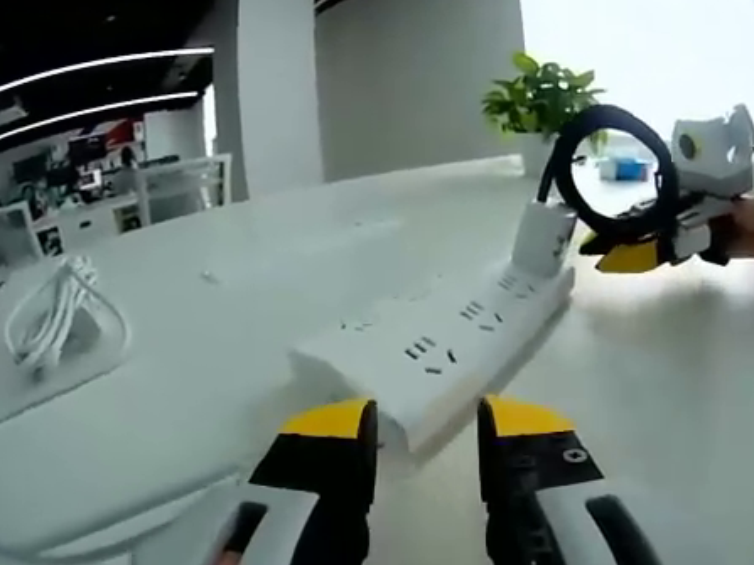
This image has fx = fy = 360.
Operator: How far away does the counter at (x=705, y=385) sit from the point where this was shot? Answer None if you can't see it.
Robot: 141 mm
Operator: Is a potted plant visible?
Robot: Yes
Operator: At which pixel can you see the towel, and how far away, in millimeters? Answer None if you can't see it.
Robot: None
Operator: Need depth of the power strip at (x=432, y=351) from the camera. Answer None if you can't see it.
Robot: 170 mm
